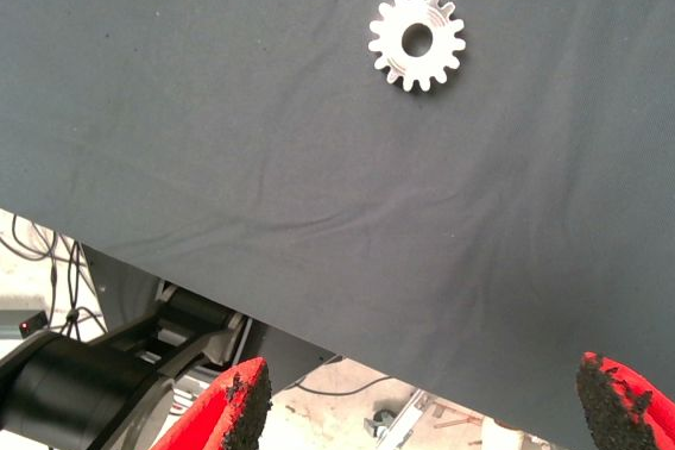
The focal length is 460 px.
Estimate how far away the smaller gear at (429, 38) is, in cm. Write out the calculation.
Physical size ≈ 4.7 cm
Edges: (376, 38), (460, 38)
Size in the image = 460 - 376 = 84 px
Distance = focal length * physical size / size in the image = 460 * 4.7 / 84 = 25.7 cm
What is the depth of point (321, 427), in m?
1.472
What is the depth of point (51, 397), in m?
0.517
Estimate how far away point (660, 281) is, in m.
0.307
